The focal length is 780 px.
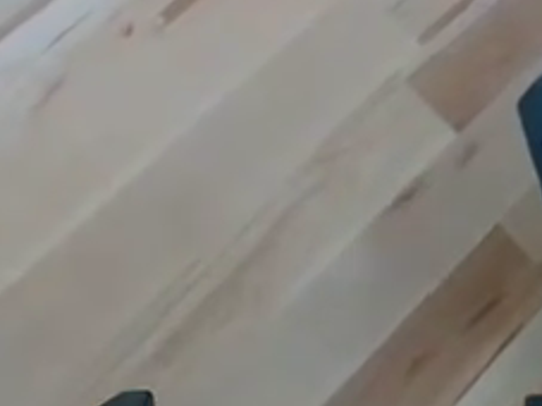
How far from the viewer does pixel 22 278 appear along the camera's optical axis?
0.339 metres

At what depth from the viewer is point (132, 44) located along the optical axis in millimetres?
378

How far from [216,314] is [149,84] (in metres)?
0.113

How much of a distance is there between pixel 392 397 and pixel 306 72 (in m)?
0.162

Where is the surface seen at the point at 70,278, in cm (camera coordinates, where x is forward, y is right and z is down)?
(34.2, -8.8, 3.4)

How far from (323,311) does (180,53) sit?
14.0 centimetres

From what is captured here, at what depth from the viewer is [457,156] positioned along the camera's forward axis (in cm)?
38.8

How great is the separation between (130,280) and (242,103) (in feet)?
0.330

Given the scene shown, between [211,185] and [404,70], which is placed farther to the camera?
[404,70]

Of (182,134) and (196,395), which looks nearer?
(196,395)

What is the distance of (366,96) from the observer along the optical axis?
389 millimetres

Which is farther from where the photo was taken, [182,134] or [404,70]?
[404,70]

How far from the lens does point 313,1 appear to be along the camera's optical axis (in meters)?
0.399

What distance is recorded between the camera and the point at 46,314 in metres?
0.336

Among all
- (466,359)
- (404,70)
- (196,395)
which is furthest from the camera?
(404,70)

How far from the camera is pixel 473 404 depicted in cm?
35.3

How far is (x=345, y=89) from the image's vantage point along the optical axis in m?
0.388

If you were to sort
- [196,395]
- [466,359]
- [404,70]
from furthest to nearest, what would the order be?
[404,70] → [466,359] → [196,395]

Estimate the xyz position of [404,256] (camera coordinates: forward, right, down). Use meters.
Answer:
(0.369, 0.064, 0.026)

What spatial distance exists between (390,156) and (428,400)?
0.119 metres

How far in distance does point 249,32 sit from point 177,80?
0.143 ft

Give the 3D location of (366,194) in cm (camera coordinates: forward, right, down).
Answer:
(37.5, 4.6, -0.3)

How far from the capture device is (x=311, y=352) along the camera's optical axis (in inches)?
13.72
